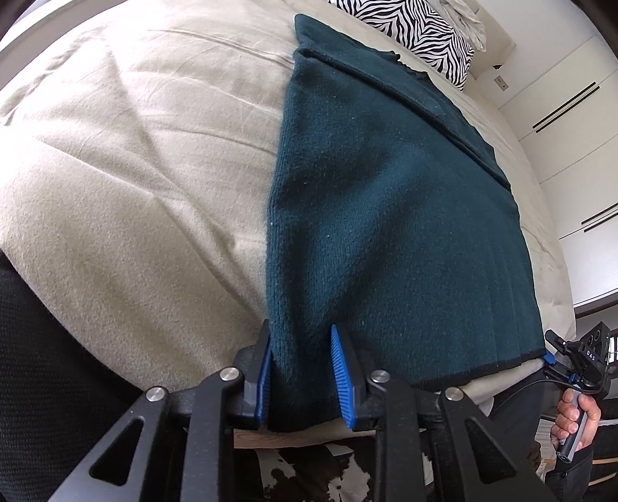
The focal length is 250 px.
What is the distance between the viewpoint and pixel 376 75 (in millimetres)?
266

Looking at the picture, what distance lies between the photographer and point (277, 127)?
162mm

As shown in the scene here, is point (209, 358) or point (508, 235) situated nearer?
point (209, 358)

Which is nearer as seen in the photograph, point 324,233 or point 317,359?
point 317,359

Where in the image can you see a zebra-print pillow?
[408,26]

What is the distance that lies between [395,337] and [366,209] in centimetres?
8.5

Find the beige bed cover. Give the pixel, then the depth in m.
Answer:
[131,152], 0.110 m

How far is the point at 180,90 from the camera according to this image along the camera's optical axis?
0.138 m

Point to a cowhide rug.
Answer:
[302,478]

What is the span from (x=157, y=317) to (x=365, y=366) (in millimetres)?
83

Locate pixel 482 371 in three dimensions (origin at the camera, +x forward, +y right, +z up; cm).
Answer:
(16.0, 15.2, -10.2)

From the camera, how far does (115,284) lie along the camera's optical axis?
79mm

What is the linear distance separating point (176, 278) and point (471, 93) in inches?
49.46

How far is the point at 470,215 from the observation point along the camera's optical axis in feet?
0.806

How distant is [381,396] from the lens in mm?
66

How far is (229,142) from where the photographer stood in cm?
14.1

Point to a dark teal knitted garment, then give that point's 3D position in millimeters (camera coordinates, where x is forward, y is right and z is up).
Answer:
[384, 209], at (171, 53, 29)

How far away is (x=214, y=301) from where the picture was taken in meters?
0.103

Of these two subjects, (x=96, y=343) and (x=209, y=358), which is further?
(x=209, y=358)

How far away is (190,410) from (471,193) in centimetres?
35.6

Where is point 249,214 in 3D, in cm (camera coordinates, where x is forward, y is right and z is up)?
(13.4, -3.3, 2.0)
